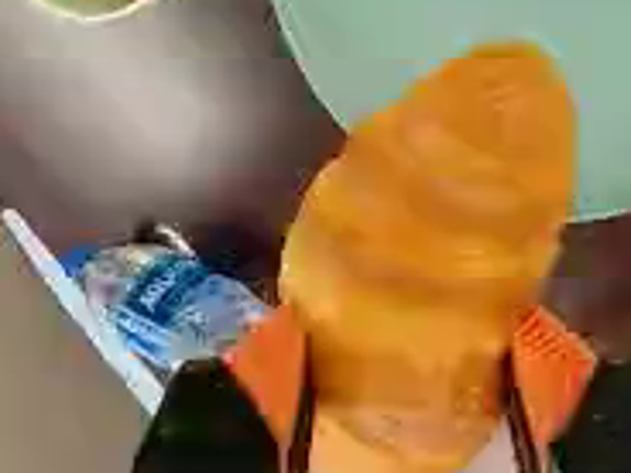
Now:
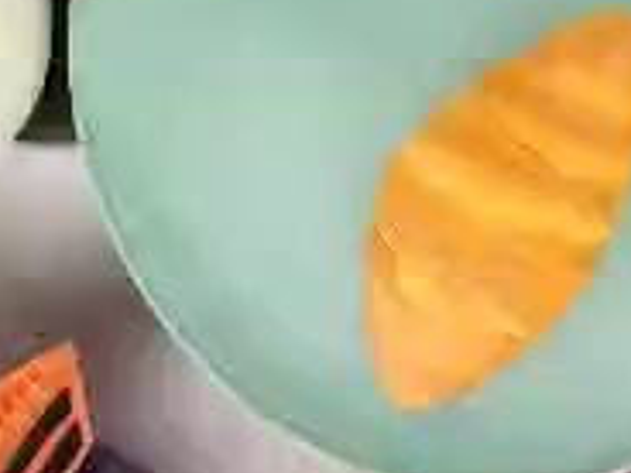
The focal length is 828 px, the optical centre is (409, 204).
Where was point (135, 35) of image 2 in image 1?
out of view
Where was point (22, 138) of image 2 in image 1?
out of view
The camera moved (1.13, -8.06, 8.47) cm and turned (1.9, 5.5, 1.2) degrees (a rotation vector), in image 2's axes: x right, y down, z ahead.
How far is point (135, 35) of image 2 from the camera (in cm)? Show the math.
Match in image 1: out of view, so can't triangulate
Estimated depth ≈ 28.9 cm
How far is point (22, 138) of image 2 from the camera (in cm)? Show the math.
Match in image 1: out of view, so can't triangulate
Estimated depth ≈ 33.7 cm
